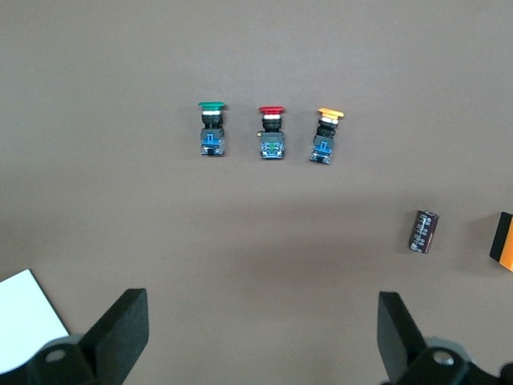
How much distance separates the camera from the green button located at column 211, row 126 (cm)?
58.3 centimeters.
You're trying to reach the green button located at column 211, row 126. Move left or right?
Left.
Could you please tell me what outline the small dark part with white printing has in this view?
It has a roughly rectangular outline.
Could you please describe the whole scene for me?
Three push-button switches with green, red and yellow caps lie in a row on a plain grey-brown surface. A small dark part with white printing and an orange and black object are on the right, and a white object is at the lower left. Two dark gripper fingers reach in from the bottom of the view.
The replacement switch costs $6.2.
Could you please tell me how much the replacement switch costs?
The replacement switch costs $6.2.
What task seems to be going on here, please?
Picking up or sorting small parts
